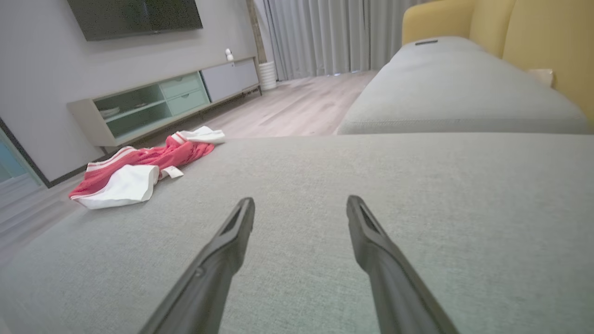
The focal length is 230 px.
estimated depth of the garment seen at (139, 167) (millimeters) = 390
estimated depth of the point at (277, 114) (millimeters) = 2201
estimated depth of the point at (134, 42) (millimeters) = 2050
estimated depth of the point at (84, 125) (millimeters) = 1735
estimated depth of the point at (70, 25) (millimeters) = 1630
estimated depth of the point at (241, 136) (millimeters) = 1819
